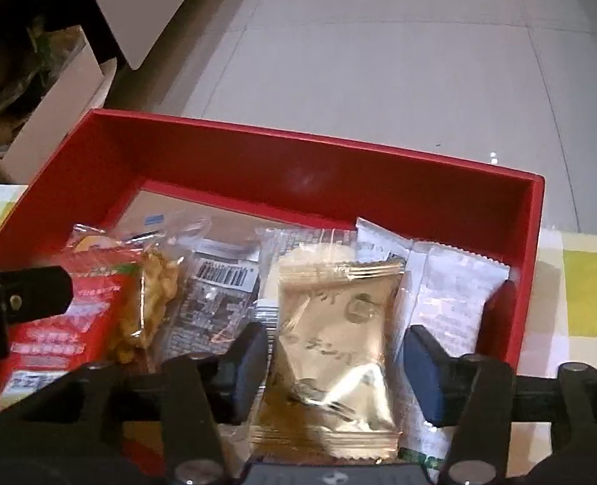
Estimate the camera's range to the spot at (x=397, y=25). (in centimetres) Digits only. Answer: 83
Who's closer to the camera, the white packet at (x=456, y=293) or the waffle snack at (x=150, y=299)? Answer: white packet
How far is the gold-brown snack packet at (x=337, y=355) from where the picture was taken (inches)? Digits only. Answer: 5
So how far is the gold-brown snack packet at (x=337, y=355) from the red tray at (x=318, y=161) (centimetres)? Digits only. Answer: 13
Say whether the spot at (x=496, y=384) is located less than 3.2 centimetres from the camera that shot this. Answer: Nope
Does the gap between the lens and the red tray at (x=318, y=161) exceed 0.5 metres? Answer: Nope
